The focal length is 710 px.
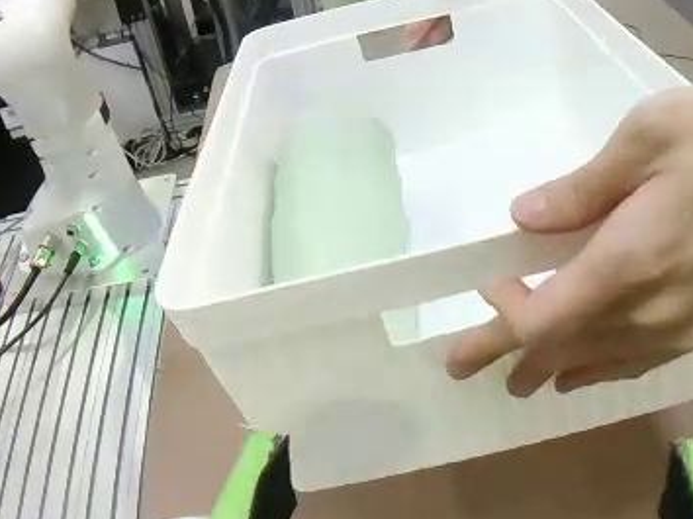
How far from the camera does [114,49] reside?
2.406 m

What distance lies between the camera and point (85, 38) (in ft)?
7.867

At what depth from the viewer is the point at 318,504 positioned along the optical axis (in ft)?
1.627

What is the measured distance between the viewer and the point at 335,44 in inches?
21.11

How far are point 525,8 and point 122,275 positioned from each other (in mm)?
647

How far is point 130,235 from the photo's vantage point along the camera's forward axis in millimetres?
952

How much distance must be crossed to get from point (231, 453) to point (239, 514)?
1.468ft

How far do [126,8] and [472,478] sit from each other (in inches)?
87.54

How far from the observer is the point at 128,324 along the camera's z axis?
88.0cm

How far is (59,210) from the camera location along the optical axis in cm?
91.6

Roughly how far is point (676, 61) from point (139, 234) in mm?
2455

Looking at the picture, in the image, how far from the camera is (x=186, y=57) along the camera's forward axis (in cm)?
268.9

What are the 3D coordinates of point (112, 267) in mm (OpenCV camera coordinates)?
(-325, 12, 940)

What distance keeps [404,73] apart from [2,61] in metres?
0.459

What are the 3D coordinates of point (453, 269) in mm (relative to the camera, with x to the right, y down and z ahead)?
(42, 4, 274)

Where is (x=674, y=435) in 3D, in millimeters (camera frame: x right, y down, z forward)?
(240, 134, 472)

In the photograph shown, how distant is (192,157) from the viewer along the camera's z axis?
100.80 inches

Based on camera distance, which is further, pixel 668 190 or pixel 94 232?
pixel 94 232

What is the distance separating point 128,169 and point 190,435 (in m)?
0.502
